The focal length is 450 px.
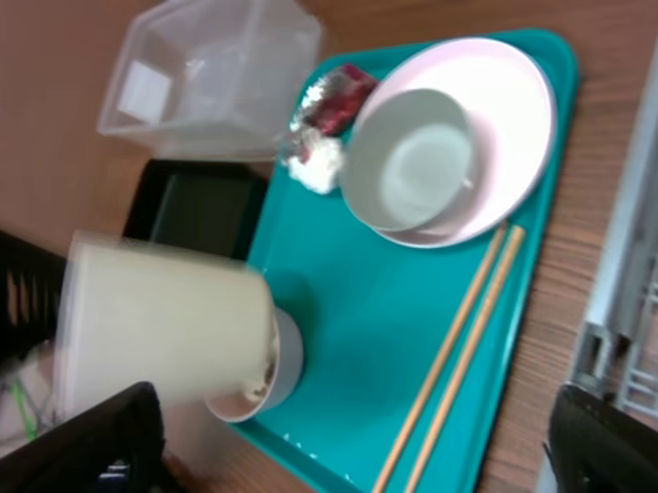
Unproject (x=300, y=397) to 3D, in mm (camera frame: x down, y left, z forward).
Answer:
(145, 26, 428)

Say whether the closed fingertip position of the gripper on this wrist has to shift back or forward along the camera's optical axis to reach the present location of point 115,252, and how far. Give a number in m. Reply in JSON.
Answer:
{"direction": "forward", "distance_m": 0.112}

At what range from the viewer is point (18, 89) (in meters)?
0.775

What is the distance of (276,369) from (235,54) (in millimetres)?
479

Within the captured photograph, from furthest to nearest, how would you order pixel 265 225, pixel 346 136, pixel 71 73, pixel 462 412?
1. pixel 71 73
2. pixel 265 225
3. pixel 346 136
4. pixel 462 412

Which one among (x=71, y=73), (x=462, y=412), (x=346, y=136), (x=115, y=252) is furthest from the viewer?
(x=71, y=73)

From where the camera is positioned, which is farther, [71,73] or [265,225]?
[71,73]

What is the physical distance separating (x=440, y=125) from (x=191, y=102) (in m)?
0.475

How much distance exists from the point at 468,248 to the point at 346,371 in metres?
0.155

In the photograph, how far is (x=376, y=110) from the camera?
0.383m

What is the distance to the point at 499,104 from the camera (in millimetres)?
353

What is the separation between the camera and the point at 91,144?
869 millimetres

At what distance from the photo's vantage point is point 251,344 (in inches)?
8.89

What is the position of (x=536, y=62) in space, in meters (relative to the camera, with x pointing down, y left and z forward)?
(-0.150, -0.169, 0.350)

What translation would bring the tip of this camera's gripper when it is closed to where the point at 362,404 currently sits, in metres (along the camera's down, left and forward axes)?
(0.102, -0.024, 0.288)

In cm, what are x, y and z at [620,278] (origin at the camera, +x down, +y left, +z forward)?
(1.5, -13.5, 19.7)

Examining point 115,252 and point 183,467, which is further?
point 183,467

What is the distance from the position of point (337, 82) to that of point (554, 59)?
0.193 meters

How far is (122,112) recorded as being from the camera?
679 millimetres

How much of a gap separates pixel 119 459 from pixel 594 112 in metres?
0.358

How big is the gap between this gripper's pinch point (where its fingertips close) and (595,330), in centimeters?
15.8

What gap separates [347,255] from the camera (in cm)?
43.2

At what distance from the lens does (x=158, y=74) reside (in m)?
0.702

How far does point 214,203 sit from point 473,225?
0.377 metres

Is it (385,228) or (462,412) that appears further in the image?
(385,228)

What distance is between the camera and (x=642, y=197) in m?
0.199

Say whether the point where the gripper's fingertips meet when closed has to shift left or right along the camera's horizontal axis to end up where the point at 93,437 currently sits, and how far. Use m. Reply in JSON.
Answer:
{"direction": "left", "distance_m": 0.043}
